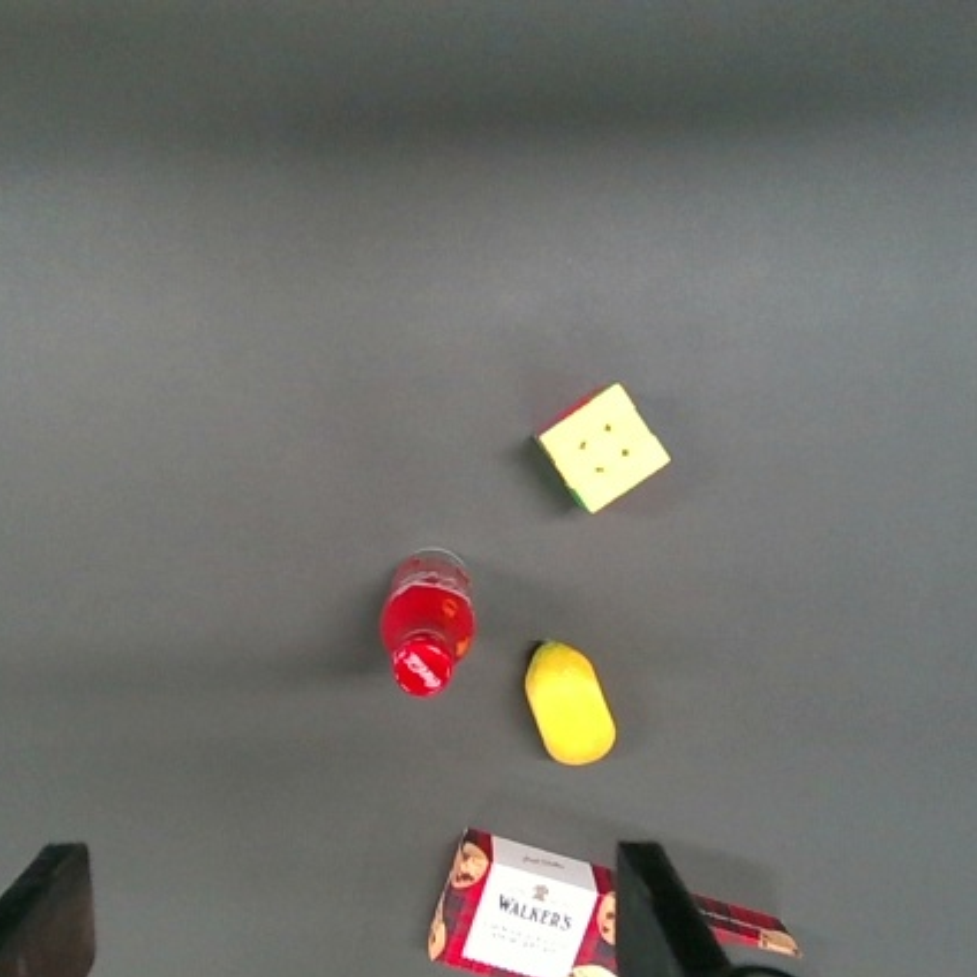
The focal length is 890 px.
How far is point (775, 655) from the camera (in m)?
0.598
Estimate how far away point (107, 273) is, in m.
0.579
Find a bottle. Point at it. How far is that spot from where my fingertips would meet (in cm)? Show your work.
Where the fingertips would meet: pixel (344, 859), depth ≈ 15.5 cm
Bottle: pixel (427, 623), depth ≈ 46.9 cm
Forward = object depth - fingertip depth = 46.9 - 15.5 = 31.4 cm
Right of the fingertips ≈ 2.4 cm
Down from the fingertips ≈ -1.7 cm
Distance = √(forward² + right² + down²) = √(31.4² + 2.4² + (-1.7)²) = 31.5 cm
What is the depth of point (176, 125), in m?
0.561
